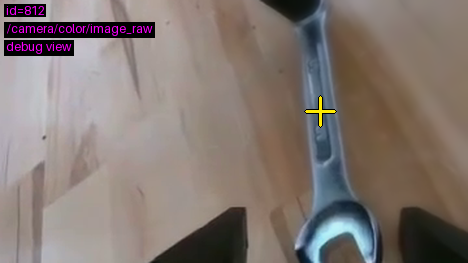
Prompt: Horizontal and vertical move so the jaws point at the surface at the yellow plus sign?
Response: 0.2 cm to the left, 2.3 cm up

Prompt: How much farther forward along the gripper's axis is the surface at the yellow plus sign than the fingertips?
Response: 3.1 cm

